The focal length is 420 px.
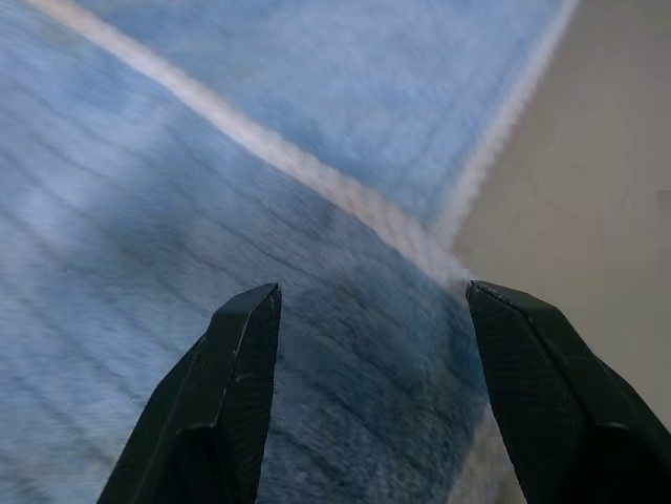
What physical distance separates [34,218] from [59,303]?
1.22 inches

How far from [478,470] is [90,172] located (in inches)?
5.39

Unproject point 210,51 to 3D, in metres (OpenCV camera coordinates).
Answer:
(-0.047, -0.076, 0.154)

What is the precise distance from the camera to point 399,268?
116mm

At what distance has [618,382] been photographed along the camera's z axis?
0.209ft

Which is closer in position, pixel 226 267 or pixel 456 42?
pixel 226 267

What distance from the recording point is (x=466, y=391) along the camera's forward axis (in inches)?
4.03

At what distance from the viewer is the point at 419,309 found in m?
0.109

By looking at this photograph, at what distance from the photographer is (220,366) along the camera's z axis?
67 millimetres

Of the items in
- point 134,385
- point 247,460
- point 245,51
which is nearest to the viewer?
point 247,460

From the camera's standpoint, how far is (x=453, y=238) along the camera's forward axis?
128 mm

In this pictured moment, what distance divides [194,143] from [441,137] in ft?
0.273

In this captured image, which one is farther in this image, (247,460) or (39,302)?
(39,302)

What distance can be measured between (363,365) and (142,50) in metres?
0.140

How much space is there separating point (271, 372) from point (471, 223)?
0.082 meters

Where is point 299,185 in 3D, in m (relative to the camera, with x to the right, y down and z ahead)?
(-0.011, -0.021, 0.127)

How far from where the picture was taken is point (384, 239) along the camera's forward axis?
12.2 centimetres

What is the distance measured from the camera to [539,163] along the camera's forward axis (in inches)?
5.86

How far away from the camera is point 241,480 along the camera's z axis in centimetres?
6.8

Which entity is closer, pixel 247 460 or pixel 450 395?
pixel 247 460

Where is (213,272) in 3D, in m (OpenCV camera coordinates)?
(-0.034, 0.005, 0.115)

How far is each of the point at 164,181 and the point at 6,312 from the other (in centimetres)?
5.4

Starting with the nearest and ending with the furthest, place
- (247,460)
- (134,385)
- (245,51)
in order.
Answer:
(247,460), (134,385), (245,51)
